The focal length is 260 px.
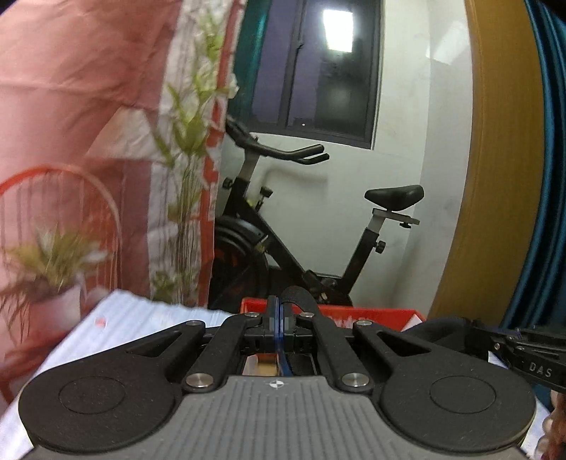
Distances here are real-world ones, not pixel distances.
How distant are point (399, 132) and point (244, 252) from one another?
38.47 inches

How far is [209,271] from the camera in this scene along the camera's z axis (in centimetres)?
109.2

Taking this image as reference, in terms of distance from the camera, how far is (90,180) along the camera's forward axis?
43.6 centimetres

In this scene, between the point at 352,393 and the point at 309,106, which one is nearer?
the point at 352,393

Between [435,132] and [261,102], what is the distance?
3.279 feet

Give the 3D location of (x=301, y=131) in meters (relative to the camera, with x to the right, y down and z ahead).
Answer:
(0.131, -0.592, 1.367)

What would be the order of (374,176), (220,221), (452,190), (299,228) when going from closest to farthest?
(452,190), (220,221), (374,176), (299,228)

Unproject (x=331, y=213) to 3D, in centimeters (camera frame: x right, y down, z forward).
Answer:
(27.7, -13.2, 133.8)

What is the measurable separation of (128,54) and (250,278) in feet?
3.276

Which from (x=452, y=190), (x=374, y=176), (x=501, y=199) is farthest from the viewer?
(x=374, y=176)

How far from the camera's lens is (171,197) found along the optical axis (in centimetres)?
75.1

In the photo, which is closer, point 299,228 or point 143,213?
point 143,213

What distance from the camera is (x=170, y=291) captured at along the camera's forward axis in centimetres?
83.5

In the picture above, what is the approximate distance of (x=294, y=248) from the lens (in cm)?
140.8

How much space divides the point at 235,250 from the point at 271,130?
2.391 ft

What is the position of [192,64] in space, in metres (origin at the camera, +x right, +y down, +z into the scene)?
(-0.259, -0.536, 0.651)

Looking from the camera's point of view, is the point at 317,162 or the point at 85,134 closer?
the point at 85,134

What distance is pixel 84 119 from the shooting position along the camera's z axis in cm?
37.2

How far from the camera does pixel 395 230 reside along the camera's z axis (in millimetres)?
1283

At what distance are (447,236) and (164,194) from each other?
3.245 ft

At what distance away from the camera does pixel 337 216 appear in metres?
1.334

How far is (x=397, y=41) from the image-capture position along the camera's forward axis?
1037 mm

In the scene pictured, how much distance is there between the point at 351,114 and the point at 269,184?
1.991 feet
